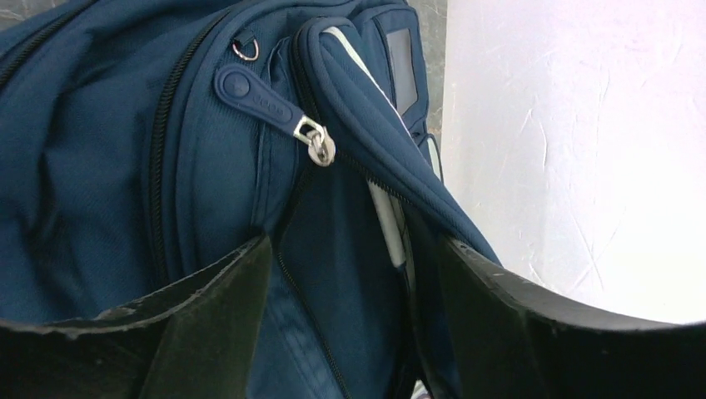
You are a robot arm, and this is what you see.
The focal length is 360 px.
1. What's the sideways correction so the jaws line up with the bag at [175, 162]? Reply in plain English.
Relative to the jaws, the side-to-side position of the bag at [175, 162] is 6 centimeters left.
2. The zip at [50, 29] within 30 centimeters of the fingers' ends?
Yes.
